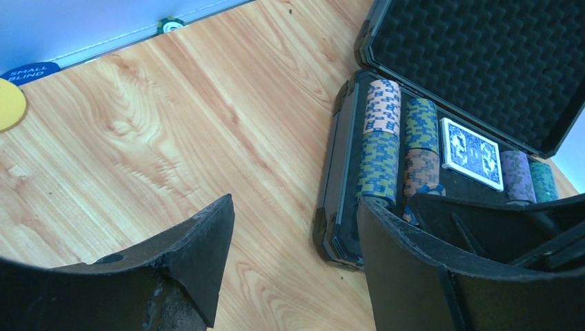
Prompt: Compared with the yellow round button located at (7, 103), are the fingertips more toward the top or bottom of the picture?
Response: The fingertips are nearer the bottom of the picture than the yellow round button located at (7, 103).

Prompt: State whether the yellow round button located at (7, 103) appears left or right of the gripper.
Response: For the yellow round button located at (7, 103), it's left.

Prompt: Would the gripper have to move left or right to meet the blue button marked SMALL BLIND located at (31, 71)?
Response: It's left for the blue button marked SMALL BLIND located at (31, 71).

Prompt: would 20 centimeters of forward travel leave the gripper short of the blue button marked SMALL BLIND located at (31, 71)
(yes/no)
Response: no

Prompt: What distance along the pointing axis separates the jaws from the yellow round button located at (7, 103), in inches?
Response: Still 3.8 inches.

